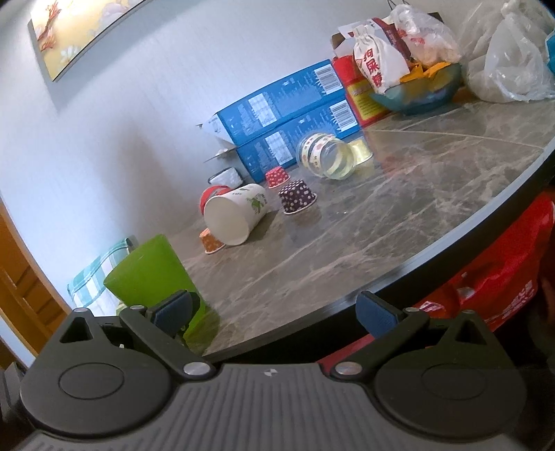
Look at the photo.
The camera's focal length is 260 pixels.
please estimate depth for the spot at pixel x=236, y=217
Around 32 cm.
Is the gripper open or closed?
The gripper is open, with a wide gap between its two fingers.
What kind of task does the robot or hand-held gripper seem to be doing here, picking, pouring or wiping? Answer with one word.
Picking
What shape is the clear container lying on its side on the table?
It is shaped like a cylinder.
